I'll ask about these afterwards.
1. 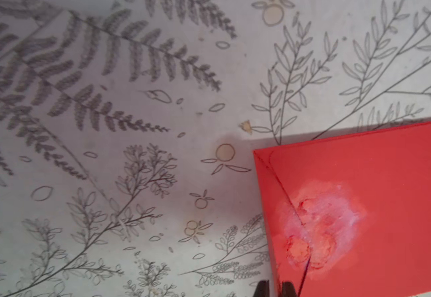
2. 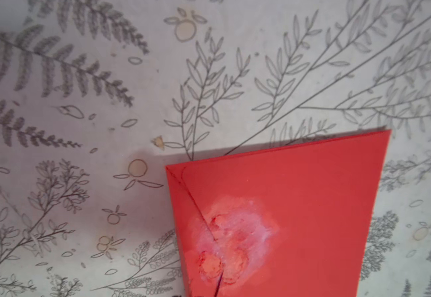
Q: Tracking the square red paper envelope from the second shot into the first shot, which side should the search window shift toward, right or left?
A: right
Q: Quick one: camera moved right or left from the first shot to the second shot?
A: right
